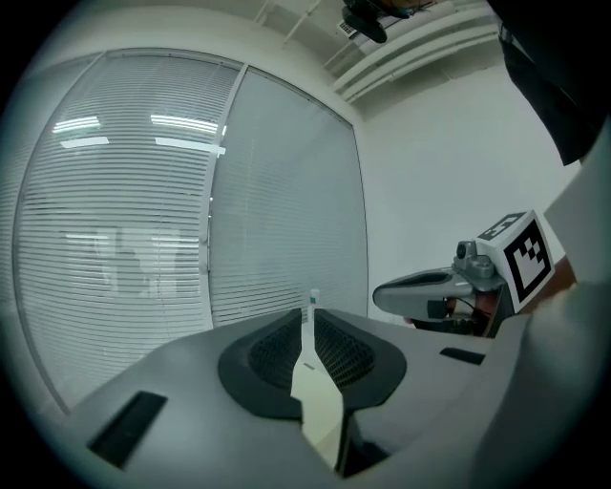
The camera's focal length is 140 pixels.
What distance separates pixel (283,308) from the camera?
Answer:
It's roughly 0.662 meters from the lens.
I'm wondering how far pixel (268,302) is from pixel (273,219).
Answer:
Approximately 0.390 meters.
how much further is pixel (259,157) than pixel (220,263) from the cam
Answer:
It's 0.125 meters deeper.
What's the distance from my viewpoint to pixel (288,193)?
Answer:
It's 0.731 meters away.
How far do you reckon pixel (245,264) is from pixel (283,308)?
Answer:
~0.283 meters
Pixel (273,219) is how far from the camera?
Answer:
It's about 0.670 meters away.
